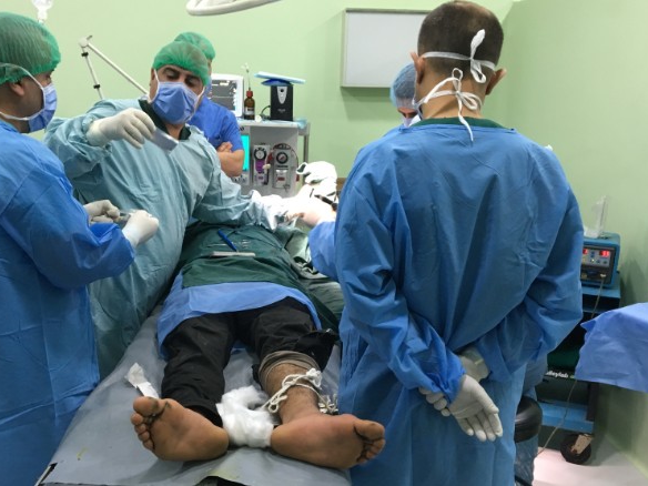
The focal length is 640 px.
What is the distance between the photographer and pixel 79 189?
1.83m

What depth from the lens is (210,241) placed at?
2.29m

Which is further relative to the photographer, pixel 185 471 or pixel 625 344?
pixel 625 344

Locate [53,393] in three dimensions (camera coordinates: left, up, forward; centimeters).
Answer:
(61, -34, 142)

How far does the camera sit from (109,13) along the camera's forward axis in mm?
4133

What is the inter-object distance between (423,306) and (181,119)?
3.55ft

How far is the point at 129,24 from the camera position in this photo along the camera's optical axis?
163 inches

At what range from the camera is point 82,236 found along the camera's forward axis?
1.35 m

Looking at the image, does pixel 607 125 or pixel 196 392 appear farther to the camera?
pixel 607 125

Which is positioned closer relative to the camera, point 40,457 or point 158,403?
point 158,403

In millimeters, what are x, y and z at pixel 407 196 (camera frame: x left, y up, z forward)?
(-154, 85, 1184)

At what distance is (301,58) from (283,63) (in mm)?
127

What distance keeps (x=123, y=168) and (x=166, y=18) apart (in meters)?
2.66

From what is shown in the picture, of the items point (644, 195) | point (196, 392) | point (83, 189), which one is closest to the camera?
point (196, 392)

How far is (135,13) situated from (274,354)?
10.9 ft

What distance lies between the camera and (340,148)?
4494 mm

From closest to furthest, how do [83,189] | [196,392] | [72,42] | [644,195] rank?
[196,392], [83,189], [644,195], [72,42]

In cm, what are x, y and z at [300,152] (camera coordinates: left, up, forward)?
(17, 62, 438)

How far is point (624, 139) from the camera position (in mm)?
2888

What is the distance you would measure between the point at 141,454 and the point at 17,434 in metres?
0.36

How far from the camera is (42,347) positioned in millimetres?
1393

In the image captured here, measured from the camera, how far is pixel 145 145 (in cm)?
196

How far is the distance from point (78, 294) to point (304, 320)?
0.60m
